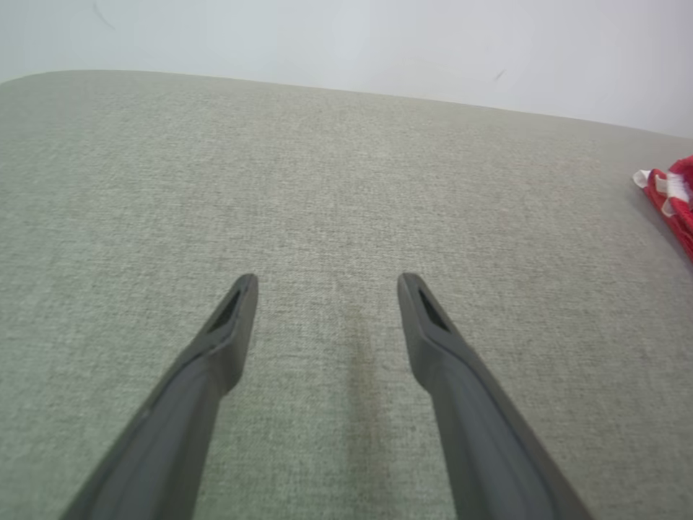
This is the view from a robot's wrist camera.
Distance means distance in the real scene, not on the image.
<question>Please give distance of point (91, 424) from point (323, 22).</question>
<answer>~18.8 inches</answer>
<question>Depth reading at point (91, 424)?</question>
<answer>Its depth is about 4.3 inches.</answer>
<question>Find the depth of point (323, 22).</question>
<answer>Point (323, 22) sits about 16.9 inches away.</answer>
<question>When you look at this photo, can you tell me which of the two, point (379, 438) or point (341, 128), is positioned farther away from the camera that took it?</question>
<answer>Point (341, 128).</answer>
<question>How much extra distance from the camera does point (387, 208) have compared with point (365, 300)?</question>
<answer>1.6 inches more distance.</answer>
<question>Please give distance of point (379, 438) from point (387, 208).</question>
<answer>Somewhere around 4.6 inches.</answer>
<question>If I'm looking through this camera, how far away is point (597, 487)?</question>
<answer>Point (597, 487) sits about 4.9 inches away.</answer>
